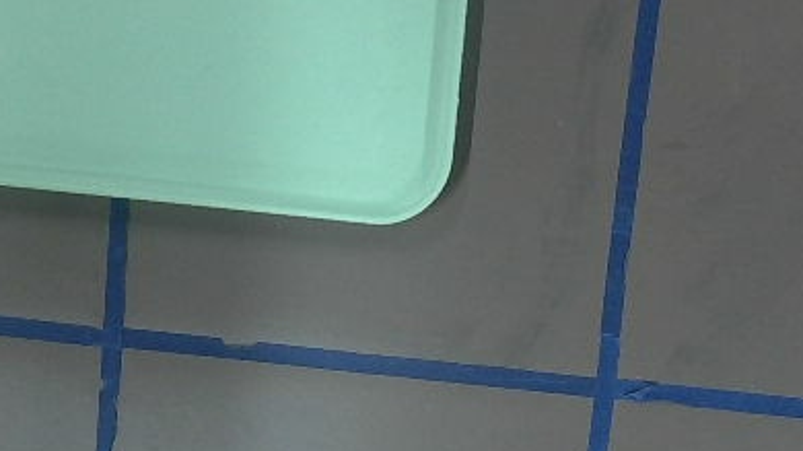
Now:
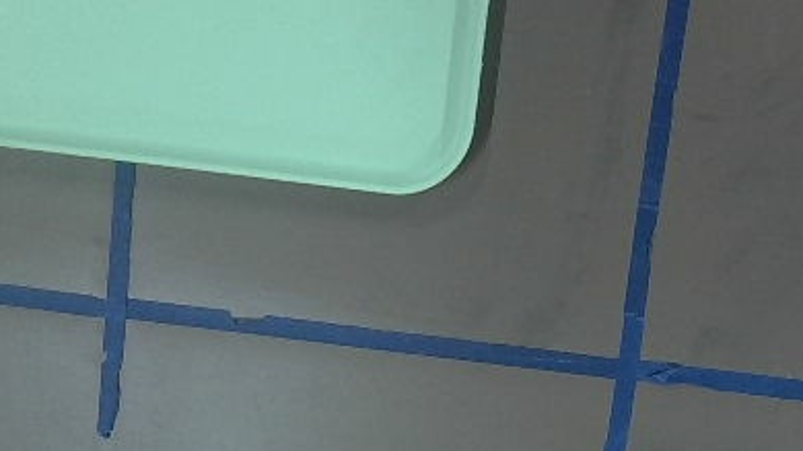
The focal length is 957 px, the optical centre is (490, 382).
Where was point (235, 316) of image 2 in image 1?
[227, 343]
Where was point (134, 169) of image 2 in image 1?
[127, 204]
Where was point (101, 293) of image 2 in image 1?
[98, 323]
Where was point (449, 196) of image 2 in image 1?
[431, 225]
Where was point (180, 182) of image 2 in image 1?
[172, 216]
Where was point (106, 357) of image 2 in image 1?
[103, 385]
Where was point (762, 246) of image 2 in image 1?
[732, 267]
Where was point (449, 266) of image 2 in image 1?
[432, 292]
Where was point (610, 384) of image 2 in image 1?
[589, 402]
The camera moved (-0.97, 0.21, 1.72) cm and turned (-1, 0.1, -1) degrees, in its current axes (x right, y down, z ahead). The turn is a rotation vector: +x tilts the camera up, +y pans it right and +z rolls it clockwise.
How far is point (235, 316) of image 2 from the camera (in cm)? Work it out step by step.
Same point in image 1: (227, 343)
Lens distortion: small
With the camera's turn undone = (227, 343) rotated by (1, -0.1, 1) degrees = (226, 322)
Parallax in x = 226 - 235 = -9 px, too small to triangulate
Estimated depth: about 45.3 cm
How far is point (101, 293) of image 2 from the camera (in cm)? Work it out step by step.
Same point in image 1: (98, 323)
Lens distortion: small
With the camera's turn undone = (98, 323) rotated by (1, -0.1, 1) degrees = (97, 299)
Parallax in y = 299 - 293 = 6 px, too small to triangulate
Estimated depth: about 45.1 cm
